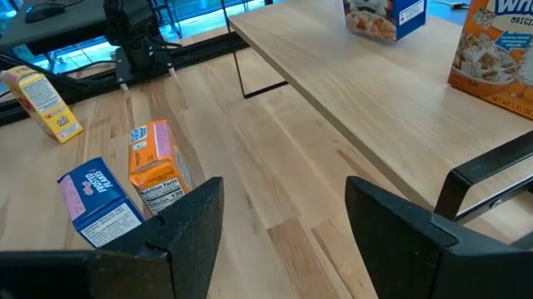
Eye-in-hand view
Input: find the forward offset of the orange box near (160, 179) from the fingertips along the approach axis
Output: I'd say 13.8 centimeters.
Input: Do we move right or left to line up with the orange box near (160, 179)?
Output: From what I can see, left.
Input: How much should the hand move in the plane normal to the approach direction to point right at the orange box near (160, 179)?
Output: Shift 10.0 centimeters to the left and 7.3 centimeters down.
